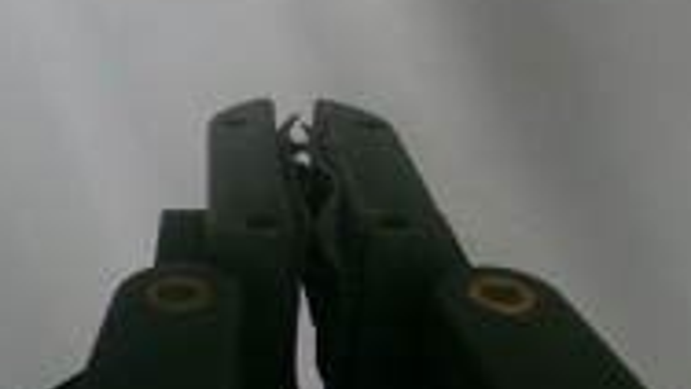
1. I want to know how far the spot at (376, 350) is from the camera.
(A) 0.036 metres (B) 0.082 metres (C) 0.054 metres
B
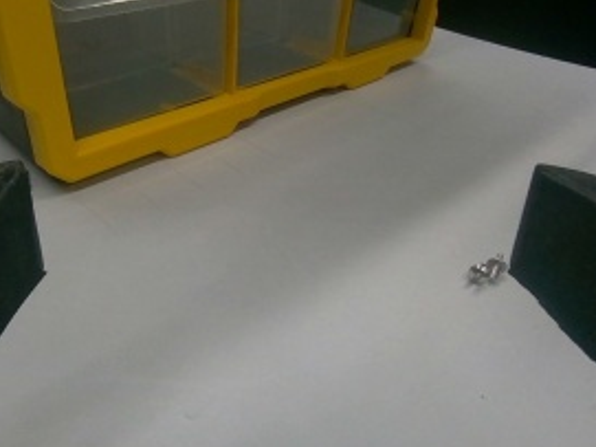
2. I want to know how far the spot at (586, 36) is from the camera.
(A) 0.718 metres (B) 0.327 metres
A
